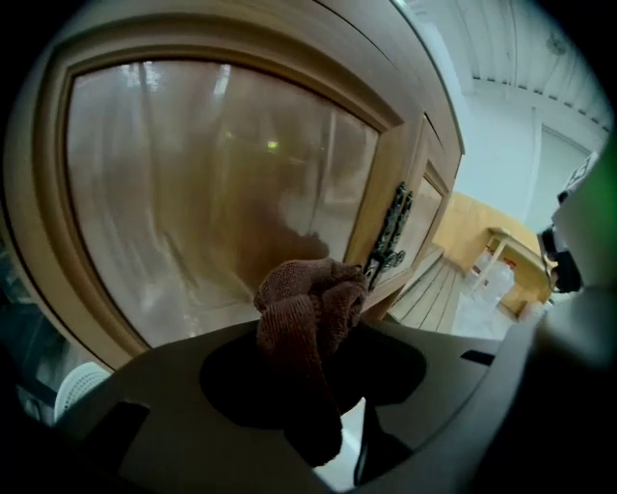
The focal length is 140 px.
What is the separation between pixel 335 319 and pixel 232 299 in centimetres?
6.4

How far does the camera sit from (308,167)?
6.8 cm

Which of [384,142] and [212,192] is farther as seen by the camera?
[384,142]

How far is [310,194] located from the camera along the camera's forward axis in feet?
0.25

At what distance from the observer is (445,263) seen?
4.354 ft

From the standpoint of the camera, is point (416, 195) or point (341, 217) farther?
point (416, 195)

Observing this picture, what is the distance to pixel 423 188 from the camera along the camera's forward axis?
0.468ft

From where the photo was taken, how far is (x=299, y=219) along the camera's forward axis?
81mm

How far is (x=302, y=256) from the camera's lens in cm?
9.8

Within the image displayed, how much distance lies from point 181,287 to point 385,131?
0.495 feet

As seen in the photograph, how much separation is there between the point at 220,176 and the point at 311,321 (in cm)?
7.8

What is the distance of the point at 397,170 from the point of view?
0.10 meters

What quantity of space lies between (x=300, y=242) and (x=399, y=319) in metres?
0.73

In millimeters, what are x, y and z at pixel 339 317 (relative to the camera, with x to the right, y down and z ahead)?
(16, 40, 75)

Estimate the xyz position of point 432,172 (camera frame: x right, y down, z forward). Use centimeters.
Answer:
(14.4, -8.7, 13.4)

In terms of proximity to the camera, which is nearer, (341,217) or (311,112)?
(311,112)

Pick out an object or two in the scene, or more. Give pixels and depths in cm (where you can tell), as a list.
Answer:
- brown cloth [310, 308]: 7.3 cm
- dark metal handles [390, 231]

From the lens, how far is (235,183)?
0.06 meters
